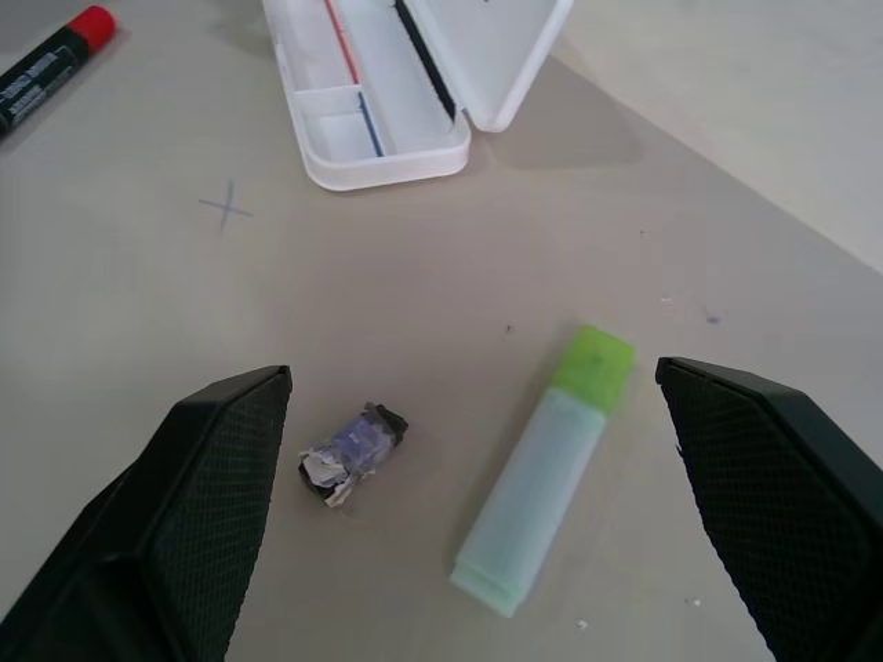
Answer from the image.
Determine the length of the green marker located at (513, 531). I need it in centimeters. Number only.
11.5
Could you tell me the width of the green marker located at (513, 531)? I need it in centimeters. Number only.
2.6
